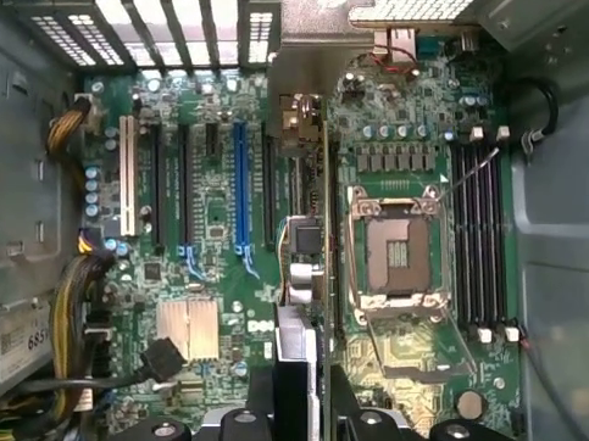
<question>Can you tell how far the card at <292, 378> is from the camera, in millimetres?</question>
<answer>I'd estimate 121 millimetres.</answer>
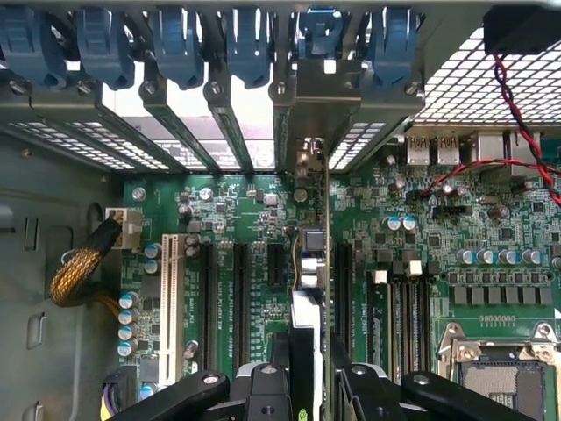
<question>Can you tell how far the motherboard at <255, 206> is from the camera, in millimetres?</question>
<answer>I'd estimate 215 millimetres.</answer>
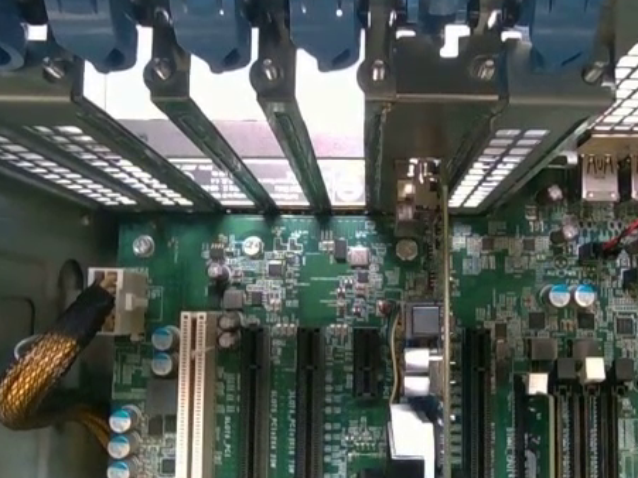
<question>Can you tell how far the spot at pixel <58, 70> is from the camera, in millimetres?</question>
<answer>I'd estimate 111 millimetres.</answer>
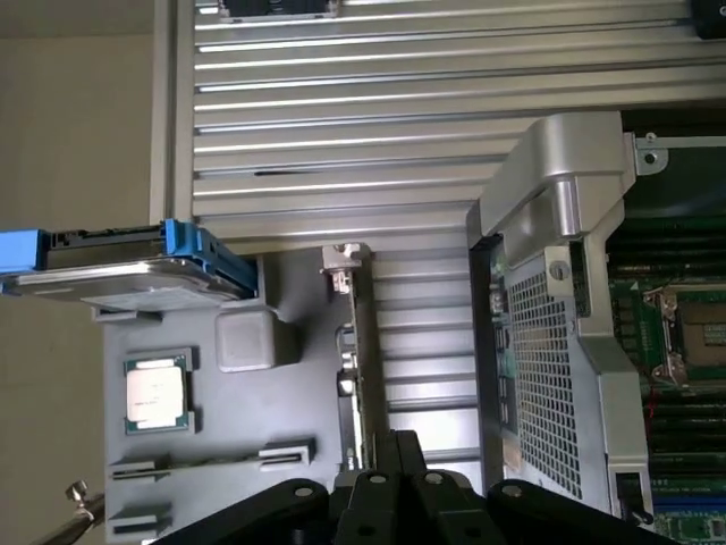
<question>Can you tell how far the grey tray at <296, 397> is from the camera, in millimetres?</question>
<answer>I'd estimate 346 millimetres.</answer>
